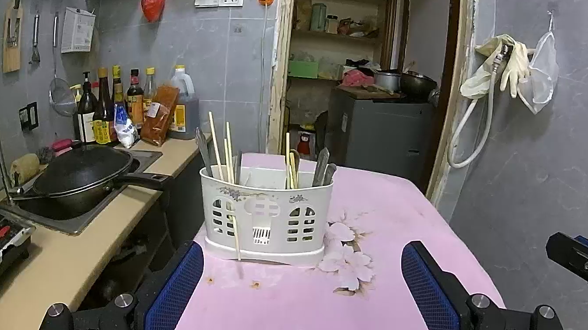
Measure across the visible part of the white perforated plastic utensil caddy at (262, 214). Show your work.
True span: about 17.6 cm
Edges: (204, 210), (326, 220)
Apparent span = sqrt((326 - 204)^2 + (220 - 210)^2) = 122 px
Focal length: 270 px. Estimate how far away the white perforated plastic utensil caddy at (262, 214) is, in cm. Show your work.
Depth = focal length * true span / apparent span = 270 * 17.6 / 122 = 39.0 cm
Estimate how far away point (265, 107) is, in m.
0.93
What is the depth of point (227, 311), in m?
0.29
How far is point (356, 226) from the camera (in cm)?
49.5
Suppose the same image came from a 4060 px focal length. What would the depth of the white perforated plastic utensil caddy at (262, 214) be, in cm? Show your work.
Depth = focal length * true span / apparent span = 4060 * 17.6 / 122 = 585.7 cm
